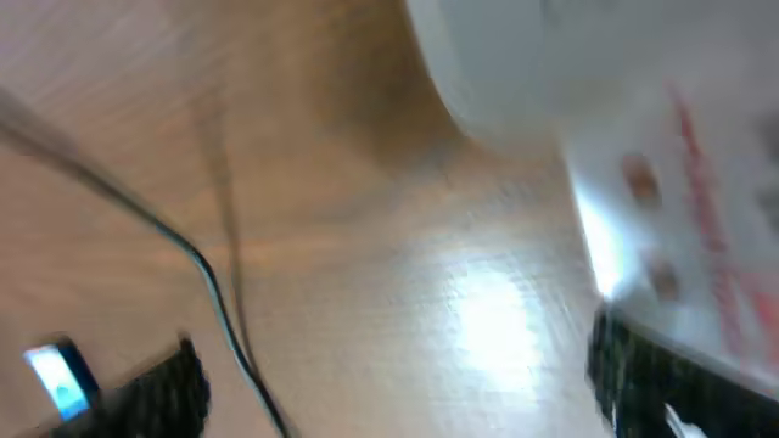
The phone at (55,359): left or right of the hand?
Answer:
Hmm, left.
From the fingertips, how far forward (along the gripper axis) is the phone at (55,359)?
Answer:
Roughly 5.9 in.
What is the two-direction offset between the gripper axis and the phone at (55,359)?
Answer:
Move the gripper 9.9 in to the left and 5.9 in down.
